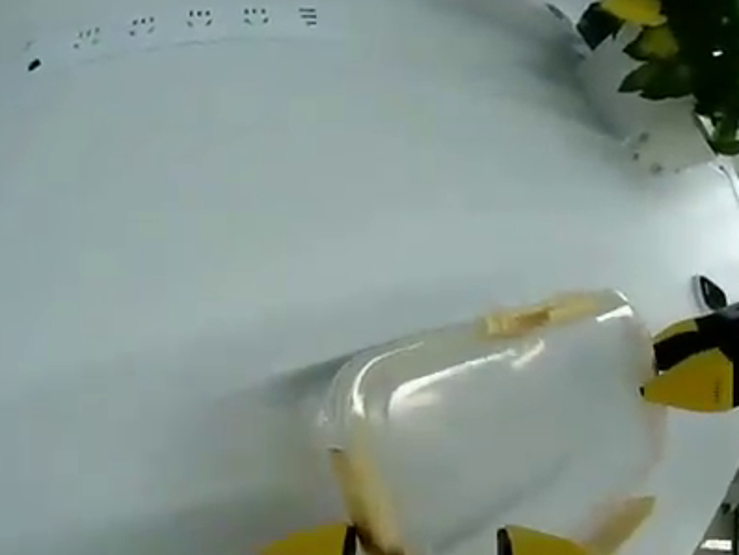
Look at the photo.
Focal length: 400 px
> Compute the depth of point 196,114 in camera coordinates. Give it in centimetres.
around 19.8 cm
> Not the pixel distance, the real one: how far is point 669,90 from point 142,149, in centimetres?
around 45.6 cm
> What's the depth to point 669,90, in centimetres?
around 29.0 cm
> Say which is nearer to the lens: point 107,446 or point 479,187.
point 107,446
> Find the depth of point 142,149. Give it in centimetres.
around 17.9 cm
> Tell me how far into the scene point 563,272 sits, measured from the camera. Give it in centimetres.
around 27.1 cm
